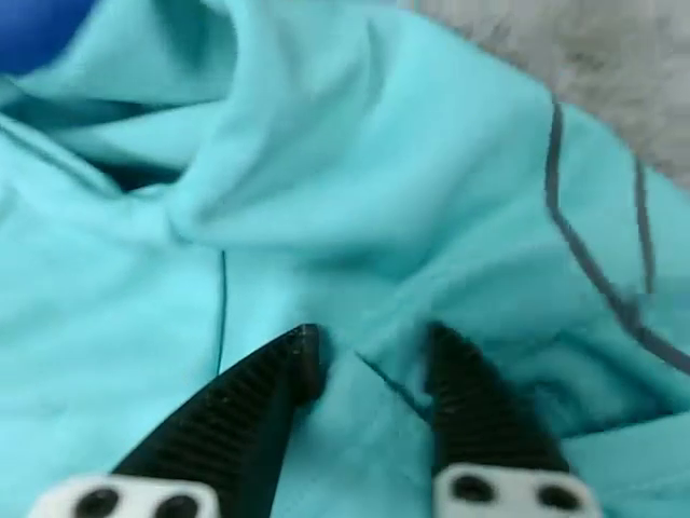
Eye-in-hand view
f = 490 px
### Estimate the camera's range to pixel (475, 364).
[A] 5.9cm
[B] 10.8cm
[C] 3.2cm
[B] 10.8cm

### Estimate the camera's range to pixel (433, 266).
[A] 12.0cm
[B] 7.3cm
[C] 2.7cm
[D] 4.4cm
[A] 12.0cm

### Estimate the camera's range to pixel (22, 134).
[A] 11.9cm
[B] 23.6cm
[A] 11.9cm

